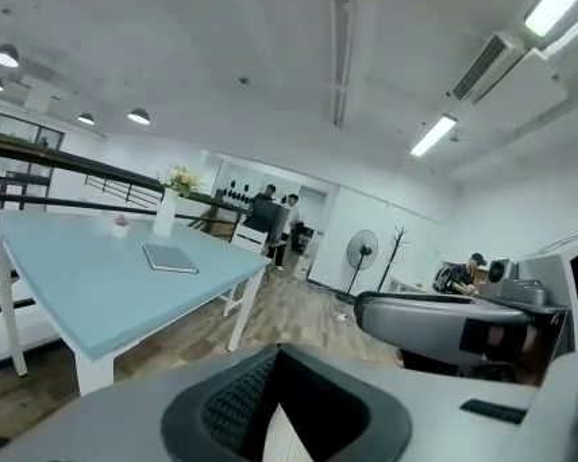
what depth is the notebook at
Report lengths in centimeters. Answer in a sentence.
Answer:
Relative to the camera, the notebook sits at a depth of 63 cm.
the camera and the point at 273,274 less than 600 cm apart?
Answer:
Yes.
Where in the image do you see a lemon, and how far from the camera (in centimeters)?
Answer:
I don't see any lemon in this image.
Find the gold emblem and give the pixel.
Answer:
I can't spot any gold emblem.
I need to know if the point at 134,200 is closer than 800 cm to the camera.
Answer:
Yes.
